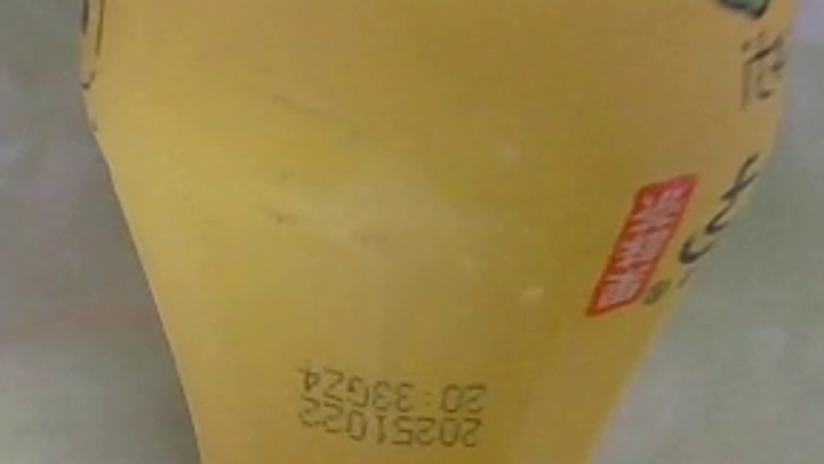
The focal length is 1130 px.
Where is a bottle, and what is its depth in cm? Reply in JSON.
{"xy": [439, 84], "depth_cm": 8.1}
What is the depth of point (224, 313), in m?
0.091
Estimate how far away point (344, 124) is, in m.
0.083
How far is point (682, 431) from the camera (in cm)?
15.3
